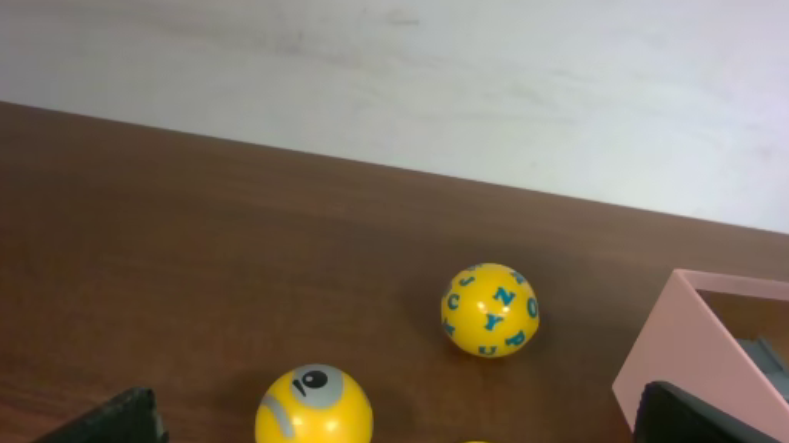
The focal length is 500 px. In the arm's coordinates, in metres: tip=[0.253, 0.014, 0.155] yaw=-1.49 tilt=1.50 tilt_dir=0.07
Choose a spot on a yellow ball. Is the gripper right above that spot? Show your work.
Yellow ball: at (316, 409)
Where the gripper would land: below the picture
Offset right in the picture ≈ -0.022 m
Offset up in the picture ≈ 0.091 m
Picture right, in the arm's axes = (cos(yaw), sin(yaw)) = (cos(-1.49), sin(-1.49)) = (0.081, -0.997)
Picture up, in the arm's axes = (-sin(yaw), cos(yaw)) = (0.997, 0.081)
Move = offset right · picture right + offset up · picture up = -0.022 · (0.081, -0.997) + 0.091 · (0.997, 0.081) = (0.089, 0.029) m
Goal = tip + move = (0.253, 0.014) + (0.089, 0.029) = (0.342, 0.043) m
Distance to move = √(0.089² + 0.029²) = 0.094 m
Lined up (within 0.02 m)? 0.094 ≥ 0.02, so no
